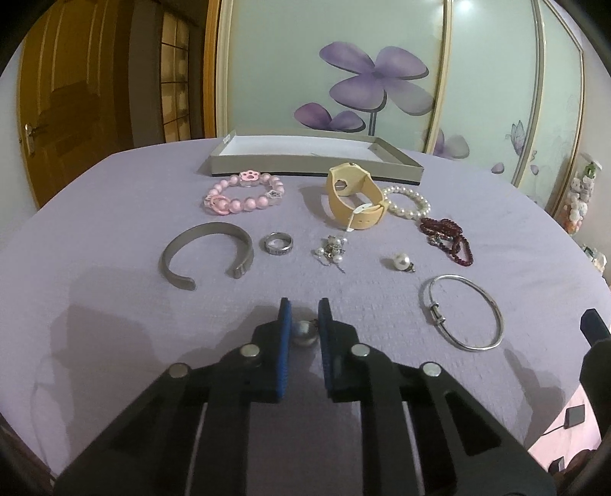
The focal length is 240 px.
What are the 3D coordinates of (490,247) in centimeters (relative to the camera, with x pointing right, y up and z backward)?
(20.9, 0.2, -20.3)

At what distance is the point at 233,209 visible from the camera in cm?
20.3

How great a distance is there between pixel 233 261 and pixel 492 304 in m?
0.204

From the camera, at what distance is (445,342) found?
4.58 inches

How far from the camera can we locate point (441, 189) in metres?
0.315

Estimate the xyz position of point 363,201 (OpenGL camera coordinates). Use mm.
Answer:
(64, 52, -246)

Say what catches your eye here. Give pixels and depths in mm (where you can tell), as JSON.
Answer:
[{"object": "grey cuff", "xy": [208, 254], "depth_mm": 163}, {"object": "yellow watch", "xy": [355, 197], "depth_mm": 252}, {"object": "pearl bracelet", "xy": [407, 202]}, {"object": "open grey box", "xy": [317, 157], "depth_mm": 270}, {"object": "silver ring", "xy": [278, 249]}, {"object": "pearl earring", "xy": [401, 262], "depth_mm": 162}]

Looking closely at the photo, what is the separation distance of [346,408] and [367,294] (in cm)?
7.5

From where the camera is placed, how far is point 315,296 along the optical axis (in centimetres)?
14.2

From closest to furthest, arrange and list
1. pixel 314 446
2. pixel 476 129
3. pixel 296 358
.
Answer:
pixel 314 446
pixel 296 358
pixel 476 129

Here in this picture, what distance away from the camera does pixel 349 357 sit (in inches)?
2.93

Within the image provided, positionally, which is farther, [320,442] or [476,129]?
[476,129]

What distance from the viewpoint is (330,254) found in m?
0.171

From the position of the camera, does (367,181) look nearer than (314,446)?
No

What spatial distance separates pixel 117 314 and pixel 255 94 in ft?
2.600

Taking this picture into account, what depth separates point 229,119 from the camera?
27.82 inches

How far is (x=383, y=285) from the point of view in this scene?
0.152 metres

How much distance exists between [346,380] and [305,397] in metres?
0.040
